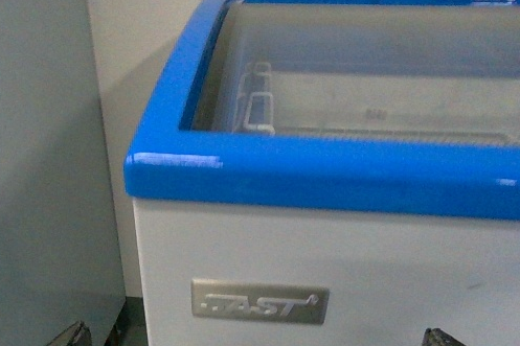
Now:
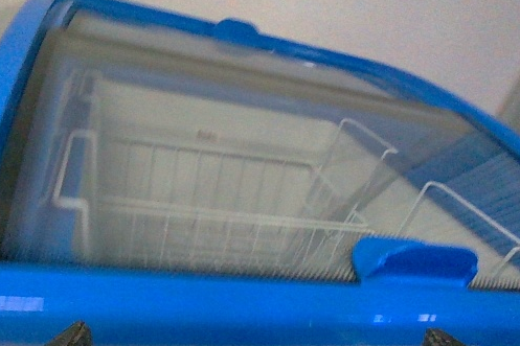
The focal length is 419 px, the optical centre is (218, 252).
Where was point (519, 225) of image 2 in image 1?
out of view
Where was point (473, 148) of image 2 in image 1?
out of view
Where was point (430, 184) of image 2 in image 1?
out of view
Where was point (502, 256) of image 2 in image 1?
out of view
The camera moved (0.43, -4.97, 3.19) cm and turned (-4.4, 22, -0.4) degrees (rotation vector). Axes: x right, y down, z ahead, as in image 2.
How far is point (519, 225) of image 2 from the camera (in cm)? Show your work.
Same point in image 1: out of view, so can't triangulate
Estimated depth ~ 43.9 cm
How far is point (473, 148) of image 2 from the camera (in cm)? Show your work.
Same point in image 1: out of view, so can't triangulate
Estimated depth ~ 51.1 cm
